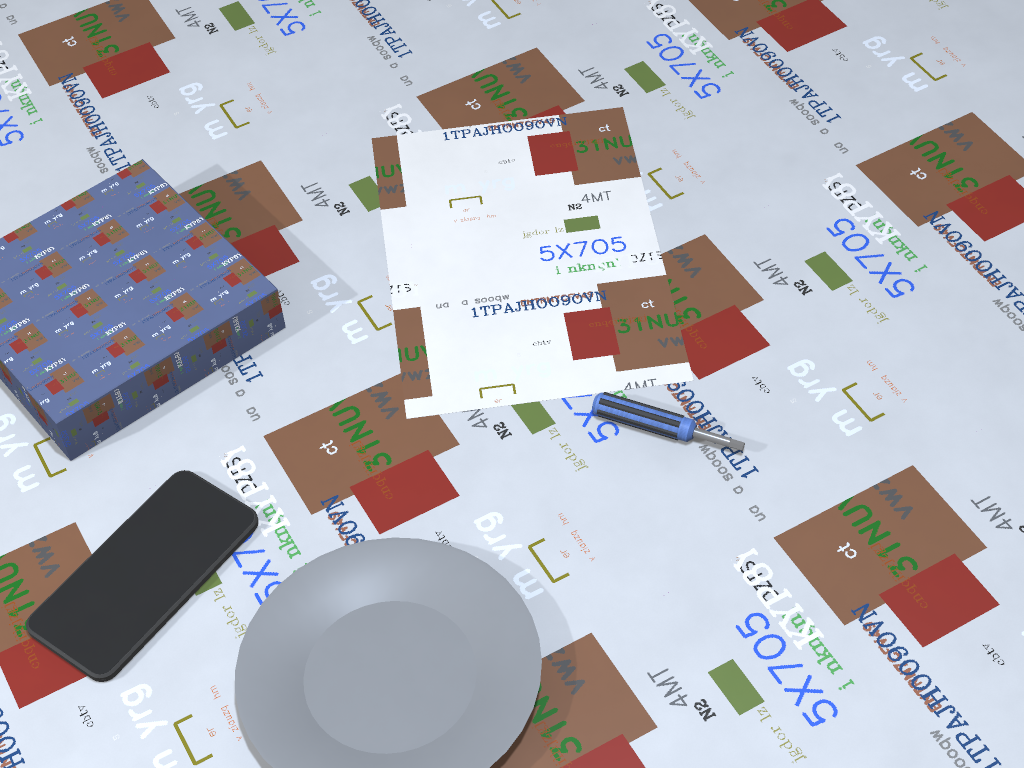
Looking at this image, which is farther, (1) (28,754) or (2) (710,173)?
(2) (710,173)

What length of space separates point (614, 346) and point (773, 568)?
22.1cm

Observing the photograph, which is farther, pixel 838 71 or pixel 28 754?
pixel 838 71

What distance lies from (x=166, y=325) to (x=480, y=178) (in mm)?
294

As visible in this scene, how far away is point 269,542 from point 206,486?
0.209ft

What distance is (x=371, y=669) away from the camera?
3.789 feet

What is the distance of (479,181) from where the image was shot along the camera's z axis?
1438 millimetres

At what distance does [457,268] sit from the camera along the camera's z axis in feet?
4.523

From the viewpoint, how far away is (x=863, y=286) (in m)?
1.350

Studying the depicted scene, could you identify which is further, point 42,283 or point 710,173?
point 710,173

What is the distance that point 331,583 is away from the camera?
1188 millimetres

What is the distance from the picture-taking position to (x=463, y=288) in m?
1.365

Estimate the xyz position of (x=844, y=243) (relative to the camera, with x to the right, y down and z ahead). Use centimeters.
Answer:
(25.6, -10.8, 137.8)

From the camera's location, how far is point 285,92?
1.515m

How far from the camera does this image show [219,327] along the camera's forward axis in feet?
4.254

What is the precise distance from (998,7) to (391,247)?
1.898 ft

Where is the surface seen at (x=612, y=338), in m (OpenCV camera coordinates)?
(0.075, -0.034, 1.327)
